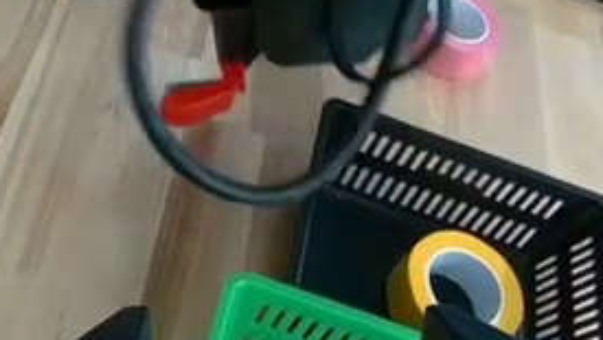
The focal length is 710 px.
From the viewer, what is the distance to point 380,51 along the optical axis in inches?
11.58

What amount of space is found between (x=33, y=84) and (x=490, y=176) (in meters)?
0.240

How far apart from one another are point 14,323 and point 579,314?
0.865 ft

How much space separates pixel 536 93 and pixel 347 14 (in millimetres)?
276

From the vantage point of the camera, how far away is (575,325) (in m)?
0.350

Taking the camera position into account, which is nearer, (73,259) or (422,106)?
(73,259)

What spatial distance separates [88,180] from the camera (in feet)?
1.122

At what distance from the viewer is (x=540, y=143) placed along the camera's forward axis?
467mm

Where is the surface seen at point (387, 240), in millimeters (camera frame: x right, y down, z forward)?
(44, 37, 379)

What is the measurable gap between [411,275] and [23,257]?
0.181 m

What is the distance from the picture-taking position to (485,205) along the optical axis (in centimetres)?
38.2

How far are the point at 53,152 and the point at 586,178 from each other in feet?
1.059

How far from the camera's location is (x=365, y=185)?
0.382 m

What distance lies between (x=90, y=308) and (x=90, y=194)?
0.060 metres

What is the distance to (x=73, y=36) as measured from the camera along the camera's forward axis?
390 millimetres

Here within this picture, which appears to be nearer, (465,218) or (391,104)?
(465,218)

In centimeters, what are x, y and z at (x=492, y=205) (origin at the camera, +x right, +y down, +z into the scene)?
(9.9, 1.9, 38.2)

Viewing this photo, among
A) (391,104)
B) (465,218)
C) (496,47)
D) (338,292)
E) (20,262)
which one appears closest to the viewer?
(20,262)

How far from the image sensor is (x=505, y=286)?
357 mm

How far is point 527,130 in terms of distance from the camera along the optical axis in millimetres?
469

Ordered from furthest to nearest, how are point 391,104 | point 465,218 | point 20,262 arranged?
point 391,104 > point 465,218 > point 20,262

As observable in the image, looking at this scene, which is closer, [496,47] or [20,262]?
[20,262]

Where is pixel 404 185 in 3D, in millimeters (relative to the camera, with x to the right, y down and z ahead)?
(53, 9, 380)
